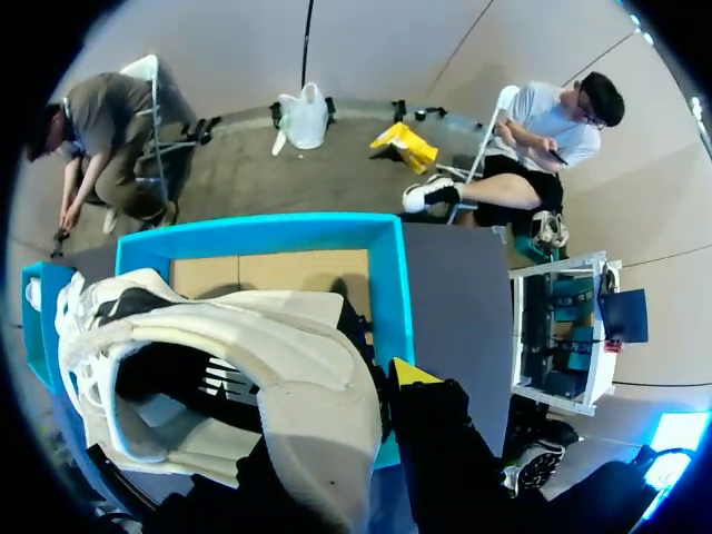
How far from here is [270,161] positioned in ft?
3.755

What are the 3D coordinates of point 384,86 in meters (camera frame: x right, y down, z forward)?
(0.083, -1.194, 1.141)

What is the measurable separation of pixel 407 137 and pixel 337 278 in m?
1.169

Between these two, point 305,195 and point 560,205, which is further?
point 305,195

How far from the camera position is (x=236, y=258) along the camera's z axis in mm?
328

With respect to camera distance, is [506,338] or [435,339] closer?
[435,339]

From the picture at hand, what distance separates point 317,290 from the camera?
0.356 meters

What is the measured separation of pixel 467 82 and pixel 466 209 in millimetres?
1002

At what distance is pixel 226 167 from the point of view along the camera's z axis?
1077mm

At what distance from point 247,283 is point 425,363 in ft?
1.086

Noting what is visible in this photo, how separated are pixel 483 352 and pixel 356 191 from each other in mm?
1068

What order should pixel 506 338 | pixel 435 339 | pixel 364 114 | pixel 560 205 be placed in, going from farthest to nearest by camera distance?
pixel 364 114 > pixel 560 205 > pixel 506 338 > pixel 435 339

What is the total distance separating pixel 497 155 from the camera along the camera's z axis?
87.3 cm

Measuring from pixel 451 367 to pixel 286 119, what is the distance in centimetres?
141.3

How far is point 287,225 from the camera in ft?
0.778

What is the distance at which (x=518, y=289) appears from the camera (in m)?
1.283

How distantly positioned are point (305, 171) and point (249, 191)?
330 mm

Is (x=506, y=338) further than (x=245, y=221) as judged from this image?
Yes

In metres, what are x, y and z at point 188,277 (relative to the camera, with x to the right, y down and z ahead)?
(-0.303, 0.007, 0.302)

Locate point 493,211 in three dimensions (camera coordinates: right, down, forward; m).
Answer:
(0.522, -0.264, 0.883)

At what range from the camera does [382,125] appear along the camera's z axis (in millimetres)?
1357

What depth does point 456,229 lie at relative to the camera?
0.444 m

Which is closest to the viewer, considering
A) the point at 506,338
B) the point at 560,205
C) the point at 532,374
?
the point at 506,338
